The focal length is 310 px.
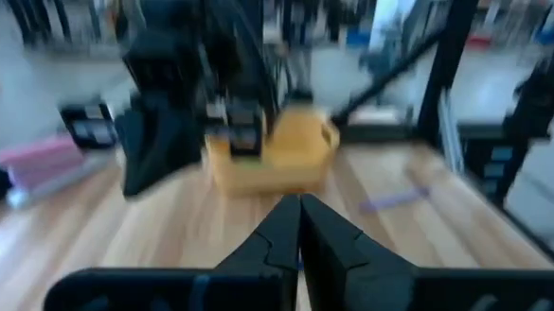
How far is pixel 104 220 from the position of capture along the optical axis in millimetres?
415

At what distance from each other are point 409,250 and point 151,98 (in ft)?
1.135

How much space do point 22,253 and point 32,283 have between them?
5.6 cm

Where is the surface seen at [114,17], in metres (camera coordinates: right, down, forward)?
(-2.488, -2.110, 4.630)

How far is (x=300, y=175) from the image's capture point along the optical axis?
0.473 m

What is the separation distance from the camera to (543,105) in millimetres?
633

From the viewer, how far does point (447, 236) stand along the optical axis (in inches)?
16.12

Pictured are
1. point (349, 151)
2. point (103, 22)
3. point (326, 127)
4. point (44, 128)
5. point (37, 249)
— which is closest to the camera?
point (37, 249)

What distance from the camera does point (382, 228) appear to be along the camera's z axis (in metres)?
0.420

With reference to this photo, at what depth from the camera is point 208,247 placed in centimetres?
38.0

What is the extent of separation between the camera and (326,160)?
477 millimetres

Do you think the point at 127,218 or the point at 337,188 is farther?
the point at 337,188

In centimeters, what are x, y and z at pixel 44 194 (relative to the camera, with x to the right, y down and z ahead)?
(-34.7, 5.8, 45.0)

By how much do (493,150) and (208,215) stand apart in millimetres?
616

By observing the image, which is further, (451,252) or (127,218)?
(127,218)

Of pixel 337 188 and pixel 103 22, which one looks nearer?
pixel 337 188

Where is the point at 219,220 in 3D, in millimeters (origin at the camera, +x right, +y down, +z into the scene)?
(-80, 90, 423)

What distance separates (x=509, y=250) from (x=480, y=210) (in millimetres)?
79

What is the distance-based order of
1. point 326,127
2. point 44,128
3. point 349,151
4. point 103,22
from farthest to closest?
point 103,22 > point 44,128 > point 349,151 > point 326,127

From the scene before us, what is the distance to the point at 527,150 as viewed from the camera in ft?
2.193

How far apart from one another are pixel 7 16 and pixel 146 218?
19.675 ft

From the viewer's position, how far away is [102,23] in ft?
15.190

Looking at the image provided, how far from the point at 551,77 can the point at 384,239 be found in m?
0.529
